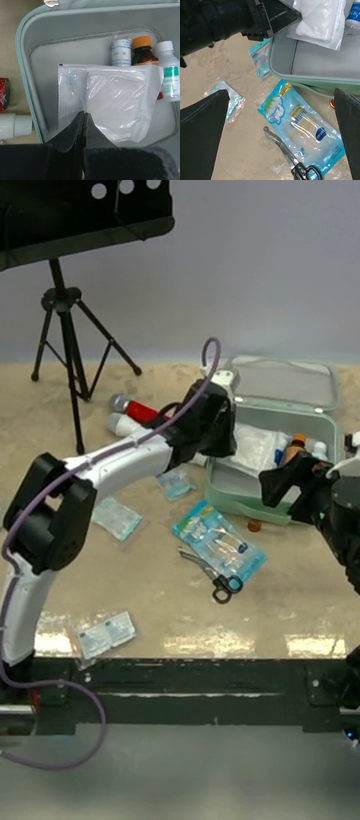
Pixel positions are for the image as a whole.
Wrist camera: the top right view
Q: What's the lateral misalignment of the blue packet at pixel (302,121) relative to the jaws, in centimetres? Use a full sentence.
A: The lateral move that lines the hand up with the blue packet at pixel (302,121) is 3.8 cm right.
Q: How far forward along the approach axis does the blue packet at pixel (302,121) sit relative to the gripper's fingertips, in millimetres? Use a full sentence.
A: For the fingertips to be even with the blue packet at pixel (302,121), the arm must advance 70 mm.
